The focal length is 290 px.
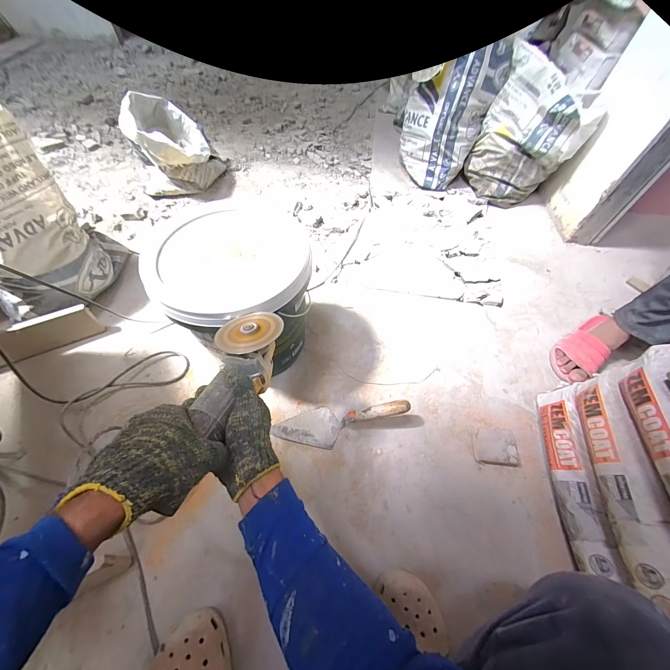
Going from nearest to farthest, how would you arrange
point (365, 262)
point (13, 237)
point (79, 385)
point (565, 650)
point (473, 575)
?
point (565, 650) → point (473, 575) → point (13, 237) → point (79, 385) → point (365, 262)

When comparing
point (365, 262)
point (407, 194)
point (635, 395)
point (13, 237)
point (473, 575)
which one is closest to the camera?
point (635, 395)

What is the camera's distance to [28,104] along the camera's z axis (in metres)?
1.70

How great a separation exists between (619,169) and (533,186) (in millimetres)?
302

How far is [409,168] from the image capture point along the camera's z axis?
126.5 cm

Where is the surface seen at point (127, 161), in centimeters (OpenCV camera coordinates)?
(-99.5, -83.3, 138.2)

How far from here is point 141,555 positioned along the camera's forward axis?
1.820ft

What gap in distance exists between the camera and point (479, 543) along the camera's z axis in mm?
588

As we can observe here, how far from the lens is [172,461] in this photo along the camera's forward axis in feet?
0.87

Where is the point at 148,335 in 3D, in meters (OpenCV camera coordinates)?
(-0.536, 0.001, 0.830)

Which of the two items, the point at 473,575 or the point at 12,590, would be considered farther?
the point at 473,575

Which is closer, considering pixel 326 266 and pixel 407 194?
pixel 326 266

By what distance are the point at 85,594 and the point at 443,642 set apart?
0.63 meters

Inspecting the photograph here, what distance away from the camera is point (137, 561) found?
0.55 m

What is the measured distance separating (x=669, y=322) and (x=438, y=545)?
28.96 inches

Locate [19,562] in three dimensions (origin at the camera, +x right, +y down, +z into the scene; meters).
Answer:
(-0.198, 0.143, 0.182)

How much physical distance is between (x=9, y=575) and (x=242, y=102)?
226.3cm

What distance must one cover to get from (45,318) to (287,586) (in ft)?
2.89

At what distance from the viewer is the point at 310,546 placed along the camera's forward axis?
310 millimetres

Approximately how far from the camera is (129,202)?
1200 millimetres

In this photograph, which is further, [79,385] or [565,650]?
[79,385]

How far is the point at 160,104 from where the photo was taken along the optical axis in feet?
3.78

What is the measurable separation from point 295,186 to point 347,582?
54.49 inches
